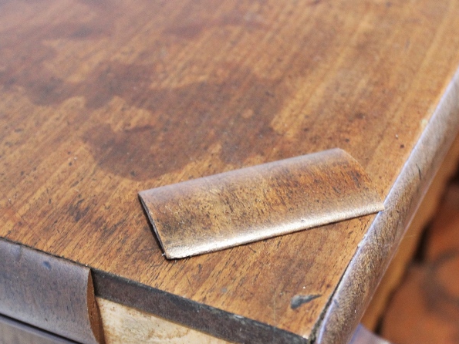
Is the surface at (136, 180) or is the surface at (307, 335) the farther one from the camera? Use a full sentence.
Ranking the surface at (136, 180) and the surface at (307, 335) by depth, the farther comes out as the surface at (136, 180).
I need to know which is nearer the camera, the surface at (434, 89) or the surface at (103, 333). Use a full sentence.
Between the surface at (434, 89) and the surface at (103, 333), the one that comes first in depth is the surface at (103, 333).
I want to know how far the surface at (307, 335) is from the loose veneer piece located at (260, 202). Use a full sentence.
The surface at (307, 335) and the loose veneer piece located at (260, 202) are 5.5 centimetres apart.
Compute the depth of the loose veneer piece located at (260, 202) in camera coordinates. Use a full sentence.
Judging by eye, the loose veneer piece located at (260, 202) is 35.7 centimetres from the camera.
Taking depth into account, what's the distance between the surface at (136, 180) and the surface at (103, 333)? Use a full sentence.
Going straight from the surface at (136, 180) to the surface at (103, 333) covers 5.1 centimetres.
